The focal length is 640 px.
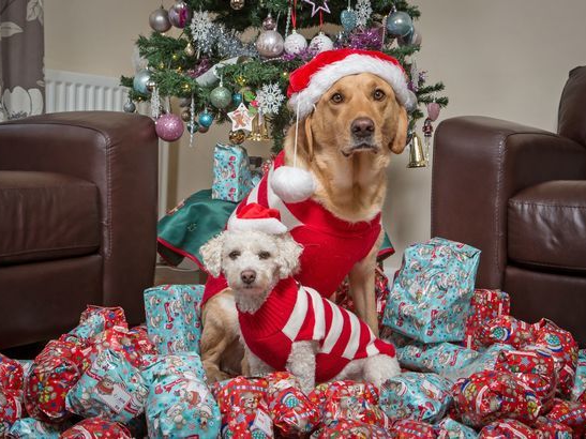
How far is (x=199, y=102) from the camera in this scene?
8.54ft

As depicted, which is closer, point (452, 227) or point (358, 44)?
point (452, 227)

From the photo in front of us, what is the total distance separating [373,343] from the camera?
5.19 ft

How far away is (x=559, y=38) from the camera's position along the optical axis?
9.59 ft

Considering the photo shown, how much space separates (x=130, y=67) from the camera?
3541mm

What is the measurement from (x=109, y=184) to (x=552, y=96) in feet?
6.91

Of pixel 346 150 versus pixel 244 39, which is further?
pixel 244 39

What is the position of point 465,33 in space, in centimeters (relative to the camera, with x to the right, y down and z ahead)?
(85, -92, 315)

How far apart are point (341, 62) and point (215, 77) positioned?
0.97m

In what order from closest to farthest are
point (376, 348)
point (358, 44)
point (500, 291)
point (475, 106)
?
1. point (376, 348)
2. point (500, 291)
3. point (358, 44)
4. point (475, 106)

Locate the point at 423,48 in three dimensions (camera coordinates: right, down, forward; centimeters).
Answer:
(66, -87, 325)

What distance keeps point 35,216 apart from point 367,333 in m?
0.93

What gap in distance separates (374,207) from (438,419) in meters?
0.59

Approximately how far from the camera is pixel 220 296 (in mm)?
1670

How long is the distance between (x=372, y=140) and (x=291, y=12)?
3.97 feet

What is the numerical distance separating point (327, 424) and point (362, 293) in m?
0.64

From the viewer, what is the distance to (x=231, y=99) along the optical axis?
2527 millimetres

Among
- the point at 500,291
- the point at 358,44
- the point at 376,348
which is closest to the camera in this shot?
the point at 376,348

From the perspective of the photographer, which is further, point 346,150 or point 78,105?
point 78,105

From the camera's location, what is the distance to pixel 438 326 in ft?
5.77

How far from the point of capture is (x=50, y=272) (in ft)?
5.79

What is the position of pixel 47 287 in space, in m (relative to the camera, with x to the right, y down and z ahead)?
(-0.67, 0.19, 1.76)

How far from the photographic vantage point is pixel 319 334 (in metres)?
1.45
